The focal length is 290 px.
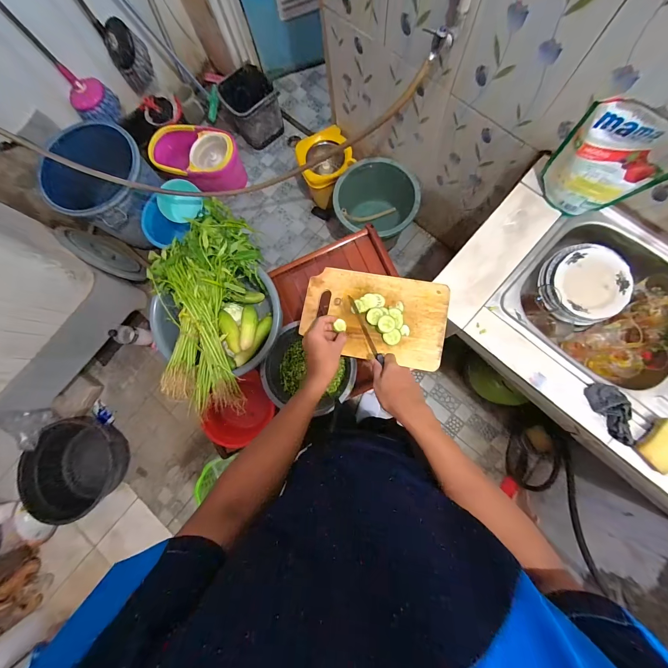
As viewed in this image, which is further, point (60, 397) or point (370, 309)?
point (60, 397)

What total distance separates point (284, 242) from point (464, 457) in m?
1.360

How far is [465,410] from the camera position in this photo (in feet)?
4.246

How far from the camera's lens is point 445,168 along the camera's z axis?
1.023 metres

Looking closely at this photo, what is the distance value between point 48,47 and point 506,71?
5.417 ft

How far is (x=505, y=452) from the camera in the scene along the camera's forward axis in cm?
123.4

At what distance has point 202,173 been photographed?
144.7 centimetres

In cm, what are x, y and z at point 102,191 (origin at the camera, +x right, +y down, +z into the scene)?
(-92.2, -56.9, 115.7)

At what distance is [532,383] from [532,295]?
0.786ft

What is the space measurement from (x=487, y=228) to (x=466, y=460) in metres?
0.607

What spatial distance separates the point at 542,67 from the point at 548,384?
2.264ft

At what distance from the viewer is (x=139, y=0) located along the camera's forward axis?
122.8 centimetres

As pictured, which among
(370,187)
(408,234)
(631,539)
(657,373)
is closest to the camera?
(657,373)

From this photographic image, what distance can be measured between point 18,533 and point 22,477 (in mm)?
276

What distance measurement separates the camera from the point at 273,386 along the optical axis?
0.730 metres

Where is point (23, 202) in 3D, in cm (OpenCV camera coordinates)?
(-144.3, -61.0, 135.3)

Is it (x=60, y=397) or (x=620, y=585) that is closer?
(x=620, y=585)

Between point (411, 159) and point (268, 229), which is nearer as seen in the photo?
point (411, 159)

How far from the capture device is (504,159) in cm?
84.9

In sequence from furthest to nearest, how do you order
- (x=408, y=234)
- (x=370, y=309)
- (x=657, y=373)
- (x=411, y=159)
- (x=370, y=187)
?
(x=408, y=234) → (x=370, y=187) → (x=411, y=159) → (x=657, y=373) → (x=370, y=309)

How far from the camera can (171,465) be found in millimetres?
1399

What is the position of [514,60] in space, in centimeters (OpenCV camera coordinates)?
(40.3, -61.1, 65.0)

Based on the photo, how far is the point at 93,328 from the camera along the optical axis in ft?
4.116
